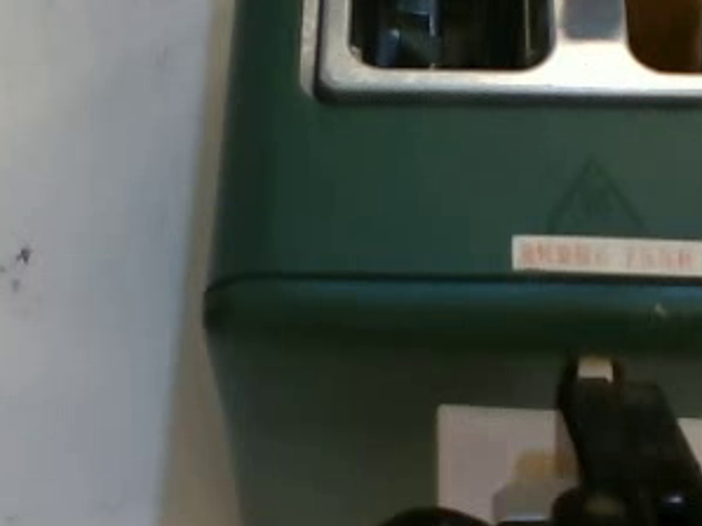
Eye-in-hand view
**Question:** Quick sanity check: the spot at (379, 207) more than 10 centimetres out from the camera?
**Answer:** yes

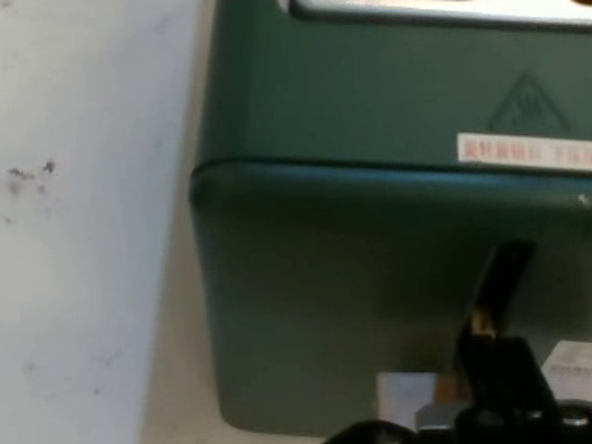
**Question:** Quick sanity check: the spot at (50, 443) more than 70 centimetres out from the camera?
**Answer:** no

